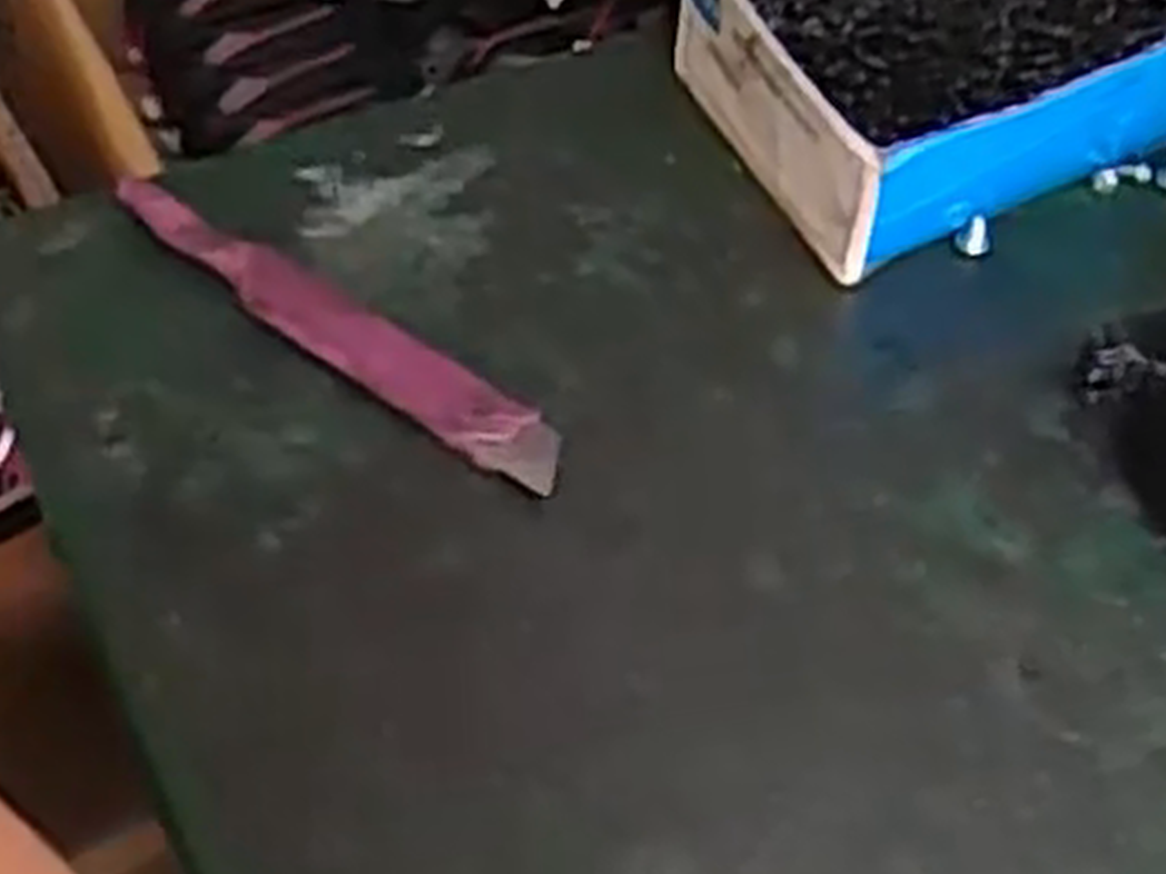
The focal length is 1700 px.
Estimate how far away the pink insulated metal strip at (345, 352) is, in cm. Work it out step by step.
Endpoints: (116, 193), (557, 472)
Physical span ≈ 13.2 cm
Span in pixels = √((557 - 116)² + (472 - 193)²) = 522 px
Distance = focal length · physical span / span in pixels = 1700 · 13.2 / 522 = 43.0 cm
